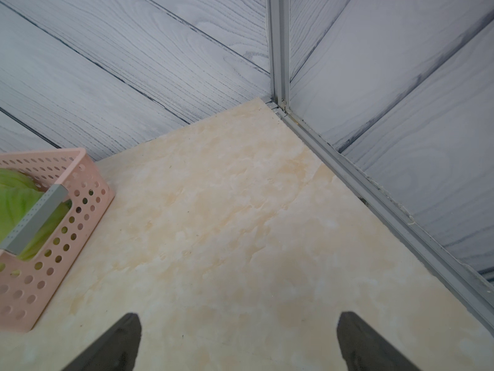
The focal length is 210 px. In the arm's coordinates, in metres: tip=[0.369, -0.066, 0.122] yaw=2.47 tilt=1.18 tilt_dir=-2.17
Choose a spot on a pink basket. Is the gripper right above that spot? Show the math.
Pink basket: pixel (41, 273)
Going straight down, the gripper lands at: (263, 344)
Error right in the picture ≈ -0.232 m
Error up in the picture ≈ 0.059 m
Picture right, in the arm's axes = (cos(yaw), sin(yaw)) = (cos(2.47), sin(2.47)) = (-0.783, 0.622)
Picture up, in the arm's axes = (-sin(yaw), cos(yaw)) = (-0.622, -0.783)
Move = error right × picture right + error up × picture up = -0.232 × (-0.783, 0.622) + 0.059 × (-0.622, -0.783) = (0.145, -0.191) m
Target = tip + move = (0.369, -0.066) + (0.145, -0.191) = (0.514, -0.257) m
Distance to move = √(0.145² + (-0.191)²) = 0.240 m
Lined up (within 0.02 m)? 0.240 ≥ 0.02, so no
